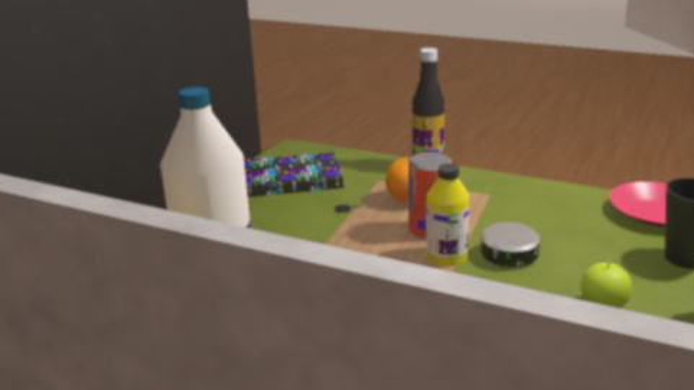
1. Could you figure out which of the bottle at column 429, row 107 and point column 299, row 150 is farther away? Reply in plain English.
That would be point column 299, row 150.
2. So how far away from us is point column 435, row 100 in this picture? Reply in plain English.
Maybe 1.2 m.
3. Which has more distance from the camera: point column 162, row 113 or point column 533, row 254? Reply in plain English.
Point column 162, row 113.
